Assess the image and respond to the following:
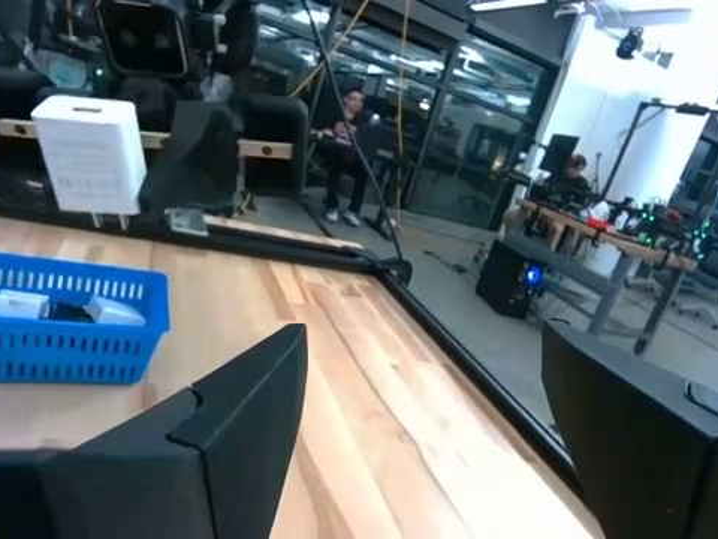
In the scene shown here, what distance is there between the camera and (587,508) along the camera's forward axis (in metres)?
0.409

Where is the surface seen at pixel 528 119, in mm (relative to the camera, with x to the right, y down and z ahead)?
(1802, -1593, 5027)

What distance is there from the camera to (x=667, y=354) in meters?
3.288

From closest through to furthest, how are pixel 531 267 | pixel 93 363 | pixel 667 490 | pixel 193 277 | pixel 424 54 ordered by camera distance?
pixel 667 490 → pixel 93 363 → pixel 193 277 → pixel 531 267 → pixel 424 54

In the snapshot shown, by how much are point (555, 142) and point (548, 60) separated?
138.7 cm

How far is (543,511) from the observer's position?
15.49 inches

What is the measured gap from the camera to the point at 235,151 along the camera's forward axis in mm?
286

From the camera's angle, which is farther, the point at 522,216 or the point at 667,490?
the point at 522,216

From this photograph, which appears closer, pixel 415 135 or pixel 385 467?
pixel 385 467

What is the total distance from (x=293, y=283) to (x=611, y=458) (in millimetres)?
637

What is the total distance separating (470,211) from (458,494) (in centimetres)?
501.1

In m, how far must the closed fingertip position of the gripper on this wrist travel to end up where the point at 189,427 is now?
0.059

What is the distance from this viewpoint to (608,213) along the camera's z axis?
3.554m

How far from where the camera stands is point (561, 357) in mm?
93

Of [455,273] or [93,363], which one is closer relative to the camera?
[93,363]

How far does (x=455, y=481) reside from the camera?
0.398 m

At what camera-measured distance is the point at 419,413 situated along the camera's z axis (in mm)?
478

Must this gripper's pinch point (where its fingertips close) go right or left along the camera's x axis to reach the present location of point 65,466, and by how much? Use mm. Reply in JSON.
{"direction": "left", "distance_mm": 40}

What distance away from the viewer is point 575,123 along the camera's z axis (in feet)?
15.612

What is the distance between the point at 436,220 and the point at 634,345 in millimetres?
2395

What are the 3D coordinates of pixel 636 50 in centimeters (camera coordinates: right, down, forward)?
(261.7, -206.7, 437.4)

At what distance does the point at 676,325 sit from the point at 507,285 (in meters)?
1.691

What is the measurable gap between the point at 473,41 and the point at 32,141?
512.7 centimetres

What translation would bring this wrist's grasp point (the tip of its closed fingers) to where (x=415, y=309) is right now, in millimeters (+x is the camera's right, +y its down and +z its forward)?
(66, 41, 607)

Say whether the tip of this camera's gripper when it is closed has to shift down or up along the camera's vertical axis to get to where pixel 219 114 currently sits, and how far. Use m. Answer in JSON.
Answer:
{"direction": "up", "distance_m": 0.103}

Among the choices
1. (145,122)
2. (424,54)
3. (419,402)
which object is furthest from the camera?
(424,54)

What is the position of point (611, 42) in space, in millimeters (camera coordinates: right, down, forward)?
(2456, -2208, 4536)
